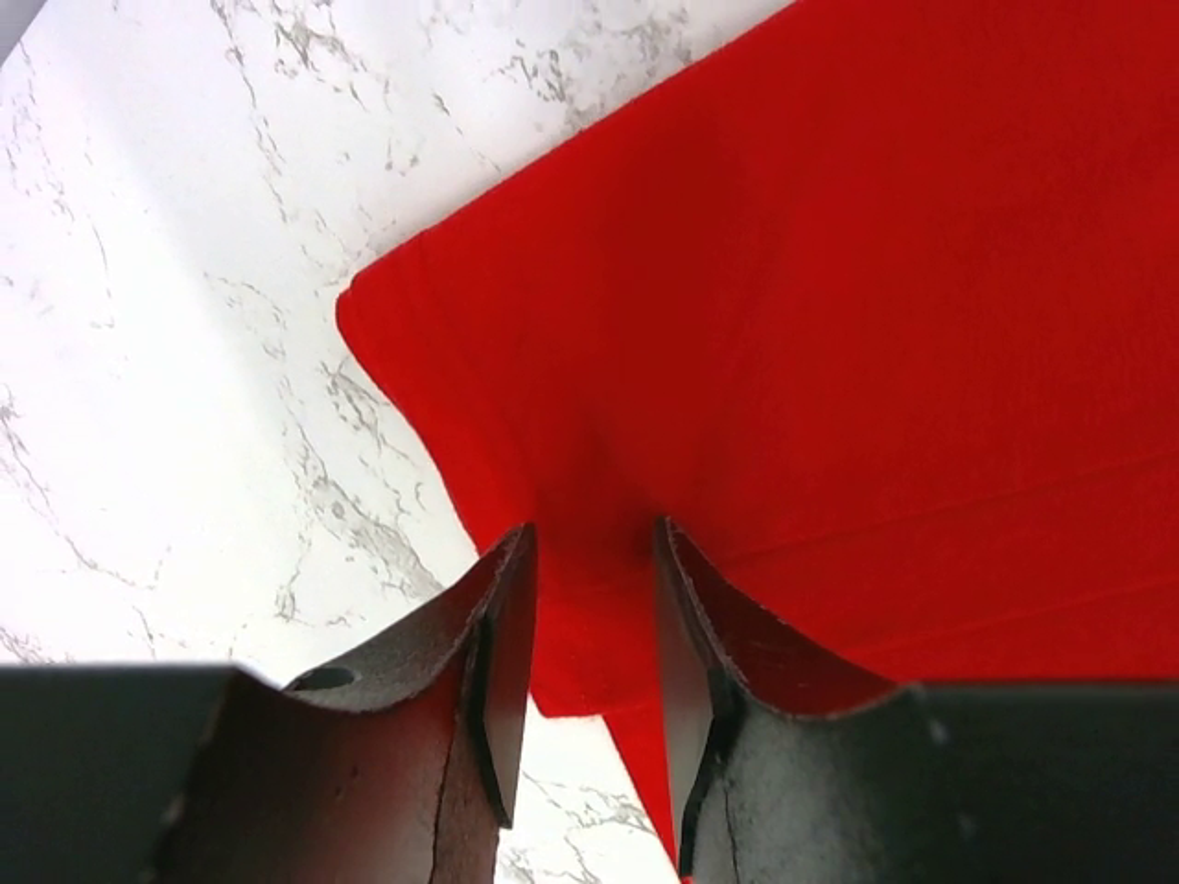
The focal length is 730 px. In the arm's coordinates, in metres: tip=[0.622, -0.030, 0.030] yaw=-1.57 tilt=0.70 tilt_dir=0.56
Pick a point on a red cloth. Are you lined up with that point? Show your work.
Red cloth: pixel (833, 308)
Going straight down, the gripper lands at: (608, 520)
Gap right in the picture ≈ 0.042 m
Gap up in the picture ≈ 0.046 m
Picture right, in the arm's axes = (cos(yaw), sin(yaw)) = (cos(-1.57), sin(-1.57)) = (0.001, -1.000)
Picture up, in the arm's axes = (-sin(yaw), cos(yaw)) = (1.000, 0.001)
Move = gap right × picture right + gap up × picture up = 0.042 × (0.001, -1.000) + 0.046 × (1.000, 0.001) = (0.046, -0.042) m
New position = tip + move = (0.622, -0.030) + (0.046, -0.042) = (0.668, -0.072) m
Distance to move = √(0.046² + (-0.042)²) = 0.062 m
Lined up (within 0.02 m)? 0.062 ≥ 0.02, so no
